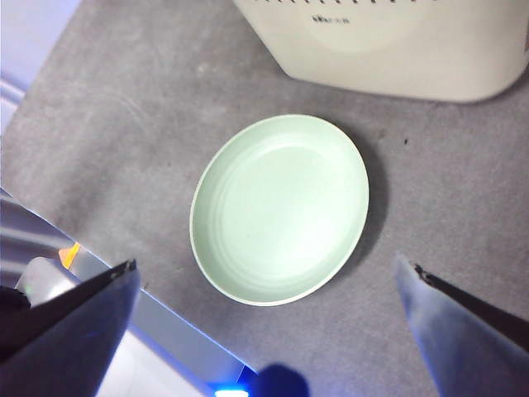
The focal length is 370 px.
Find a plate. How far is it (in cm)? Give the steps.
Pixel: (280, 209)
Endpoints: (208, 281), (350, 139)
Apparent span = sqrt((350 - 208)^2 + (281 - 139)^2) = 201 px
Physical span ≈ 19.7 cm
Depth = focal length * physical span / apparent span = 370 * 19.7 / 201 = 36.3 cm
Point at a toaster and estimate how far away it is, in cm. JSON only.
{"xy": [388, 42], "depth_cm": 28.4}
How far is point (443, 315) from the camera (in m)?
0.104
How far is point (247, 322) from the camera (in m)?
0.371
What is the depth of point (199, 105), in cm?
50.9
